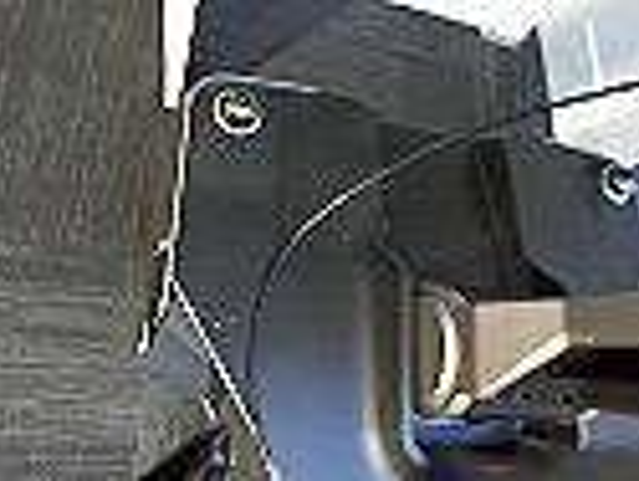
- the surface at (258, 89) distance from viewpoint: 20.4 inches
- distance camera to the surface at (145, 135): 28.7 inches
- the surface at (304, 381) vs the surface at (130, 319) nearer camera: the surface at (304, 381)
- camera range to the surface at (17, 63): 26.6 inches
- the surface at (518, 176) camera depth: 24.7 inches
- the surface at (12, 161) depth: 25.4 inches
- line length the surface at (130, 319) to the surface at (258, 89): 15.2 inches
